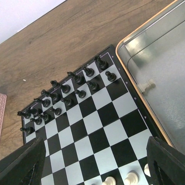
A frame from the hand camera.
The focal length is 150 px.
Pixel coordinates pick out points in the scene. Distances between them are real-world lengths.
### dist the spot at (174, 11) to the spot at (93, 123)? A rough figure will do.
Approximately 213mm

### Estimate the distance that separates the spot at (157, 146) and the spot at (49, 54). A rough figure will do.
Approximately 407mm

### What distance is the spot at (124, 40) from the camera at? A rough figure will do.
Approximately 230mm

